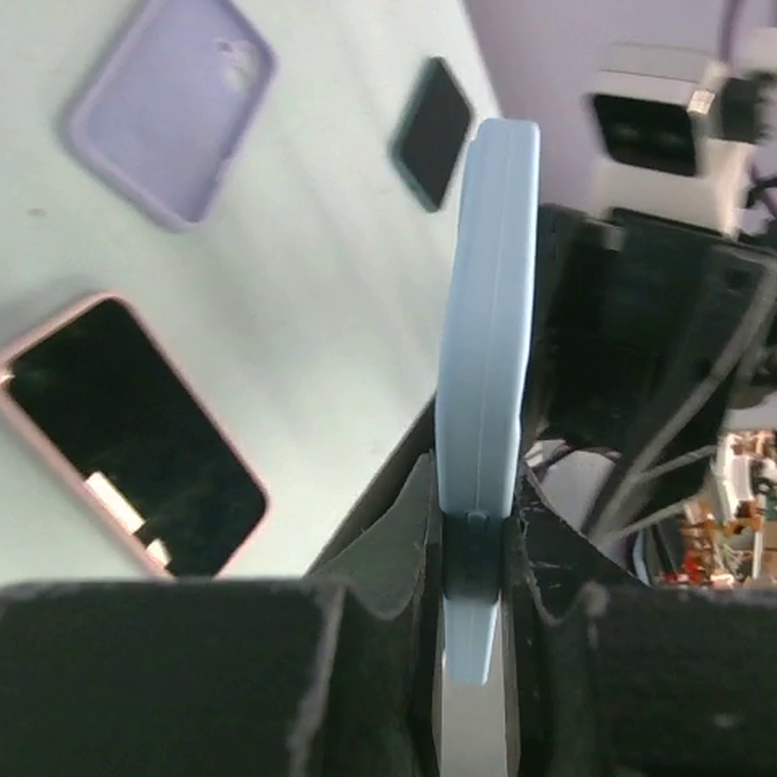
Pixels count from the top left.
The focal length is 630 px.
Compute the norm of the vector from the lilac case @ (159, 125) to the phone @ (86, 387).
149 millimetres
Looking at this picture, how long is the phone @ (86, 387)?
147 millimetres
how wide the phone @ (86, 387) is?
71 millimetres
